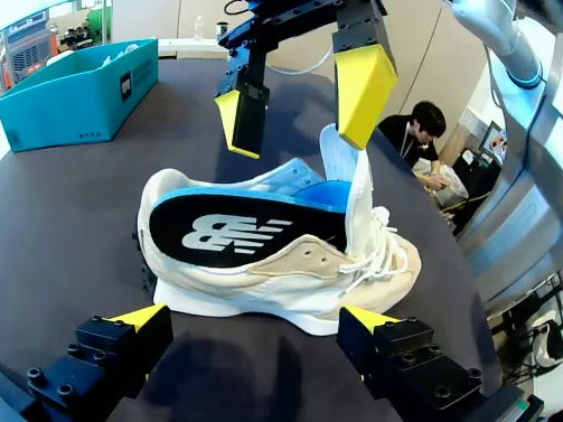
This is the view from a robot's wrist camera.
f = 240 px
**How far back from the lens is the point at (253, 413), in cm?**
Roughly 14.5 cm from the viewpoint.

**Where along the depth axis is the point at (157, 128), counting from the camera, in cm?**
I'd say 38.2 cm.

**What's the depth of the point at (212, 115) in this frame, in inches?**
Looks like 17.7 in.

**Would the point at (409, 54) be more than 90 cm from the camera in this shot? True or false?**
true

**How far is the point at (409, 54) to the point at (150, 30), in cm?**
Somewhere around 245.4 cm.

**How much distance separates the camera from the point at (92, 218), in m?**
Looks like 0.226 m.

